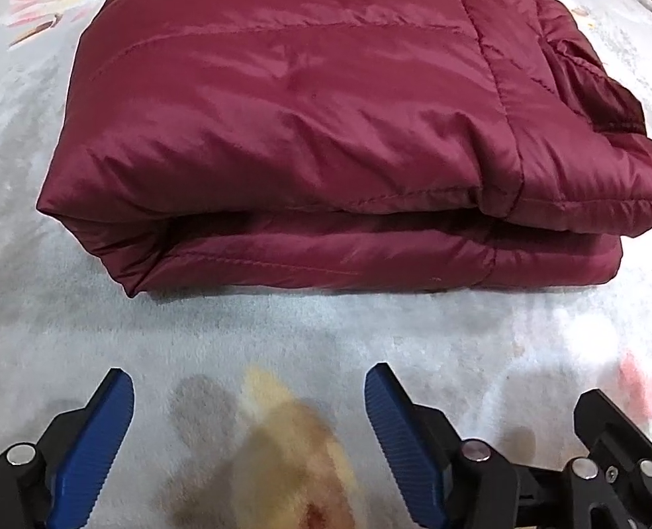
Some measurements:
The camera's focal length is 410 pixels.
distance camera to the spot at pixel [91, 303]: 14.3 cm
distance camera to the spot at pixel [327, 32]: 11.1 cm
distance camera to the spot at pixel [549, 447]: 13.2 cm
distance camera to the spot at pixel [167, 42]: 10.6 cm
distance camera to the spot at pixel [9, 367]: 12.3 cm
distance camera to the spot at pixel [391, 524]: 11.6 cm
